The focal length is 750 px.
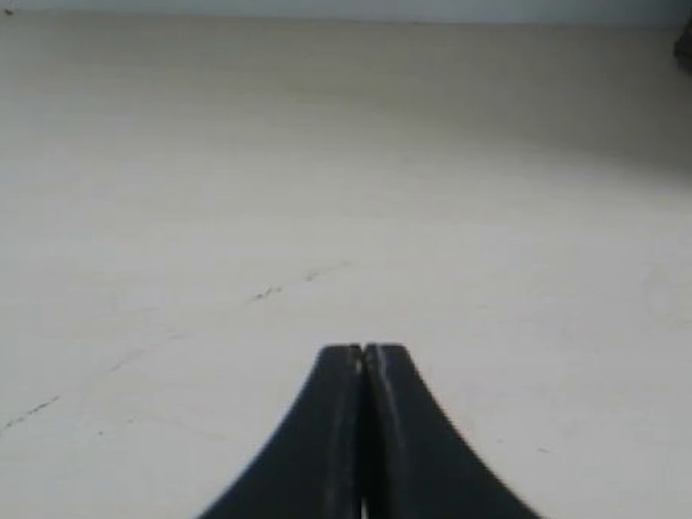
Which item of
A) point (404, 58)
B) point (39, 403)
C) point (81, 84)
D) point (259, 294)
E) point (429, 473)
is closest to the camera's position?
point (429, 473)

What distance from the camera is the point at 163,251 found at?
0.410m

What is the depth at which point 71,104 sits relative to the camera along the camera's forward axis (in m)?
0.528

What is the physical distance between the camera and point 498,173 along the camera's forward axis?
498mm

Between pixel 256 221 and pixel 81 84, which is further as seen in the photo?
pixel 81 84

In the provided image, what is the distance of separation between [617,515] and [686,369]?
9.8cm

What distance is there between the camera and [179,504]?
29.4cm

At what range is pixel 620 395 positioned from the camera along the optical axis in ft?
1.150

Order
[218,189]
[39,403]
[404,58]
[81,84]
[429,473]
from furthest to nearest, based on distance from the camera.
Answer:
[404,58] > [81,84] > [218,189] > [39,403] > [429,473]

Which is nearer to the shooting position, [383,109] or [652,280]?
[652,280]

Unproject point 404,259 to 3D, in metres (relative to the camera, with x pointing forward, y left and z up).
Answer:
(0.418, -0.033, 0.000)

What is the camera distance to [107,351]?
35.1 centimetres

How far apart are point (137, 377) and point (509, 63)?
0.440m

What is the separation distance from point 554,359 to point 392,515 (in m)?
0.306

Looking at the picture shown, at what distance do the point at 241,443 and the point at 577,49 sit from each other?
1.689 feet

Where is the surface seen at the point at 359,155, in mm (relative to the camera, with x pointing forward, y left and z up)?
(505, -9, 70)

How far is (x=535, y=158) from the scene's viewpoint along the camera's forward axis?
0.517m

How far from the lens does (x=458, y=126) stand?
21.47 inches

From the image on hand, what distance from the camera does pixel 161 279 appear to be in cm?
39.2

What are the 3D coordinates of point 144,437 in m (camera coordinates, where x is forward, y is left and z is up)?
(0.316, 0.082, -0.072)

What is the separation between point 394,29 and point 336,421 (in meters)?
0.638

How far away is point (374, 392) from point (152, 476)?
0.748ft

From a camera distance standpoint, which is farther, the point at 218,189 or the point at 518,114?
the point at 518,114
